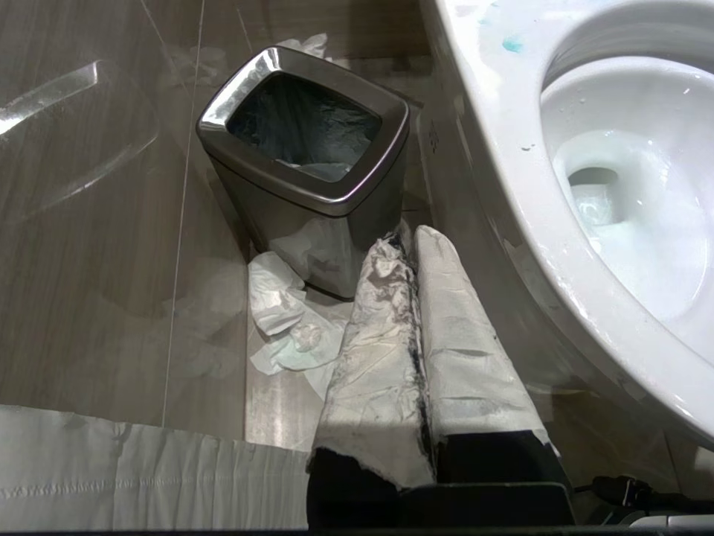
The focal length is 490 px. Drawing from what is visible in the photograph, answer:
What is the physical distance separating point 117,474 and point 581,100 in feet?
1.804

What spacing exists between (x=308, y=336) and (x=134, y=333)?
357 mm

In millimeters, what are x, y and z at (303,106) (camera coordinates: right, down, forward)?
(-72, -216, 654)

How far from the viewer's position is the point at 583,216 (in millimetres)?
599

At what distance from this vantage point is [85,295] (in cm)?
35.8

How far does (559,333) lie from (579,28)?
29.4 cm

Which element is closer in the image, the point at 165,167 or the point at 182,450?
the point at 182,450

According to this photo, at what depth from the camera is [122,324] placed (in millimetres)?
407

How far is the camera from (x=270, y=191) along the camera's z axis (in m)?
0.564

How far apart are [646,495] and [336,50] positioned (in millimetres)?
944

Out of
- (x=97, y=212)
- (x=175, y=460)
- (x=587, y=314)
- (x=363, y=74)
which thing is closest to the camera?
(x=175, y=460)

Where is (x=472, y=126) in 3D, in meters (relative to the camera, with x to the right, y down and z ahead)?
(0.101, -0.123, 0.422)

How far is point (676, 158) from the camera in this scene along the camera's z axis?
0.554 m

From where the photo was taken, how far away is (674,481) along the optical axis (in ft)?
2.180

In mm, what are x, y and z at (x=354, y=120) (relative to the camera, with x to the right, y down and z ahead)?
(-3, -189, 623)

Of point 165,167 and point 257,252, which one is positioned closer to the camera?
point 165,167

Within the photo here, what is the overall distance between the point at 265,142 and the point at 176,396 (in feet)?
1.179

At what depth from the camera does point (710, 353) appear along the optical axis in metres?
0.449

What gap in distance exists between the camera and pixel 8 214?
29.0 cm

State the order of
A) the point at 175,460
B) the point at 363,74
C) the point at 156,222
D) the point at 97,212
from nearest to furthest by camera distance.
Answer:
the point at 175,460 → the point at 97,212 → the point at 156,222 → the point at 363,74

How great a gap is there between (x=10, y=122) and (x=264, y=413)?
1.750ft

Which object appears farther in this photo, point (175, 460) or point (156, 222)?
point (156, 222)

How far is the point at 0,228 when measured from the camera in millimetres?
283
